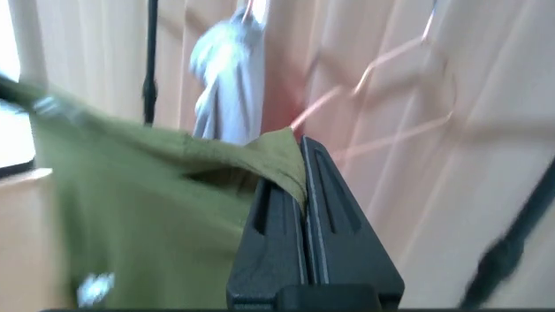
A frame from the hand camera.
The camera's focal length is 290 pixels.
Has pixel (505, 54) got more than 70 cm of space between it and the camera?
Nope
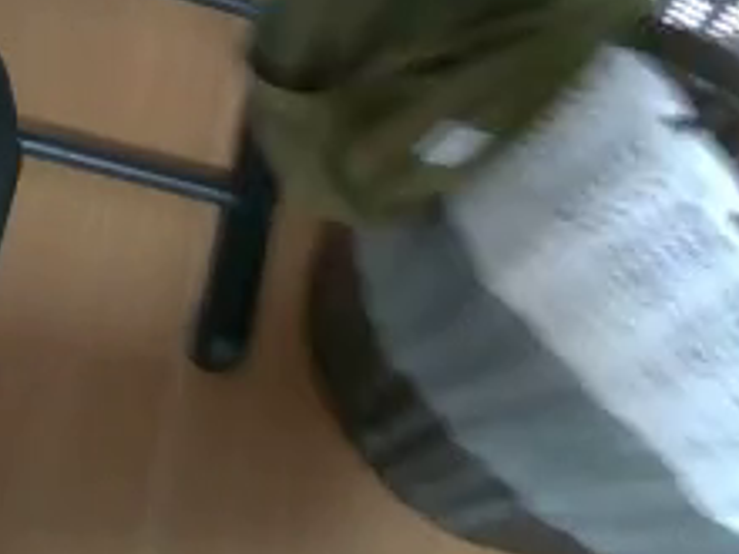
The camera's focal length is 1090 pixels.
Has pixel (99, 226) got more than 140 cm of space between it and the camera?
Nope
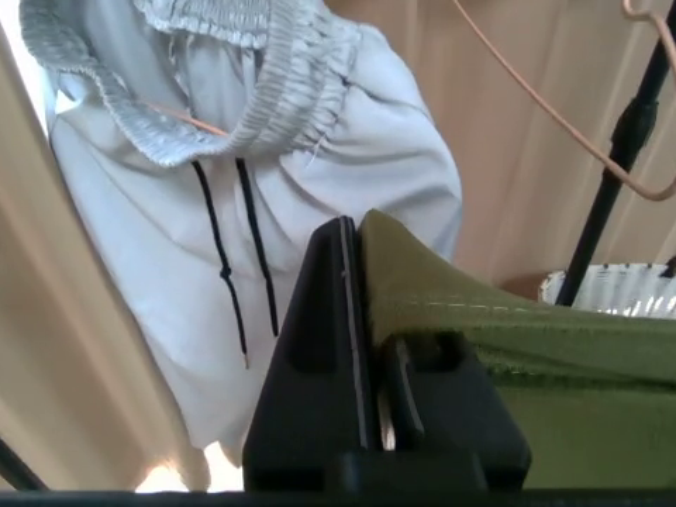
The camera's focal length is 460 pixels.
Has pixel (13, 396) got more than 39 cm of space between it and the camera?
Yep
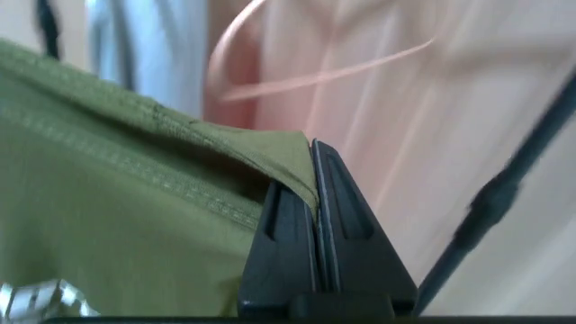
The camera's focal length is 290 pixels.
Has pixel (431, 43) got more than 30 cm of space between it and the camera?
Yep
